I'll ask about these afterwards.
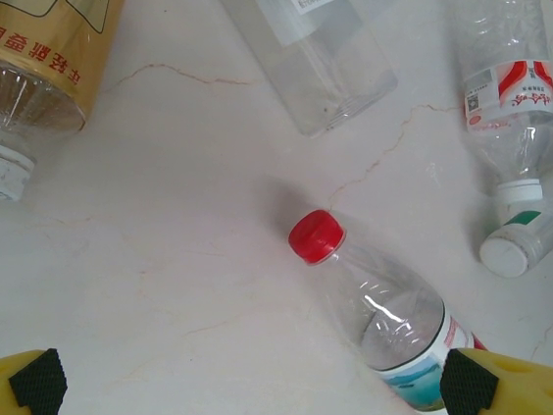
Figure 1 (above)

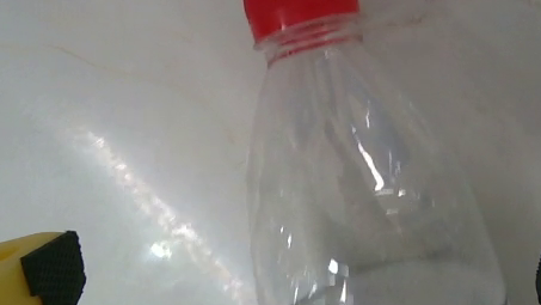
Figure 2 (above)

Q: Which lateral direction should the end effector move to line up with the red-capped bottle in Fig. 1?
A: Right.
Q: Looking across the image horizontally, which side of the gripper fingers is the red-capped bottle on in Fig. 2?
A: Right.
